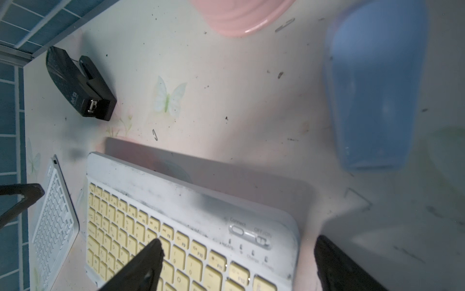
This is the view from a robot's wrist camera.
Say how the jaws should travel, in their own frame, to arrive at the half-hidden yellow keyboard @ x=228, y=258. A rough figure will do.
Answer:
5 millimetres left; 21 millimetres down; 5 millimetres forward.
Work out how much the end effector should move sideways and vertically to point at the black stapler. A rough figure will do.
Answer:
170 millimetres left; 63 millimetres up.
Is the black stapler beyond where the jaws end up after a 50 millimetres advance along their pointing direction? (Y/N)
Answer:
Y.
